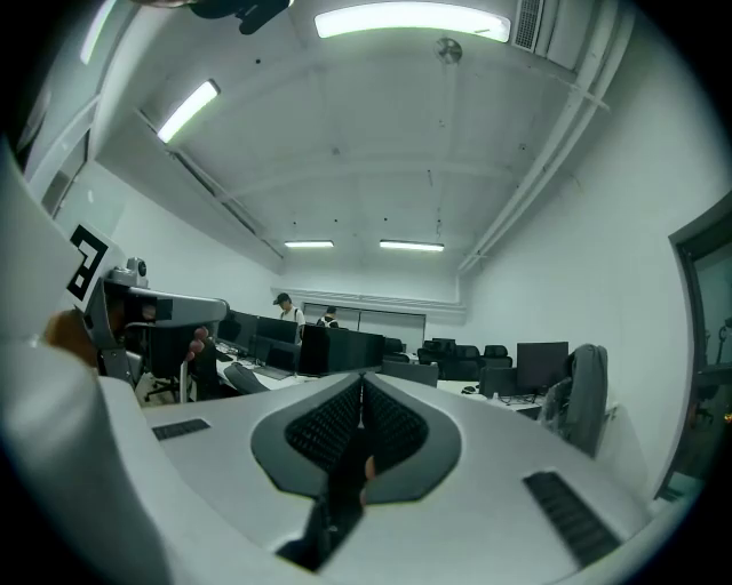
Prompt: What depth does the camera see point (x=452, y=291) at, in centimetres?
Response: approximately 400 cm

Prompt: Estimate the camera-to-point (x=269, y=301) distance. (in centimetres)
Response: approximately 456 cm

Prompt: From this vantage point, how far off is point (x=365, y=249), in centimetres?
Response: approximately 454 cm

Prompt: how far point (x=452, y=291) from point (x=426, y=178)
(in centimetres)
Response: approximately 274 cm

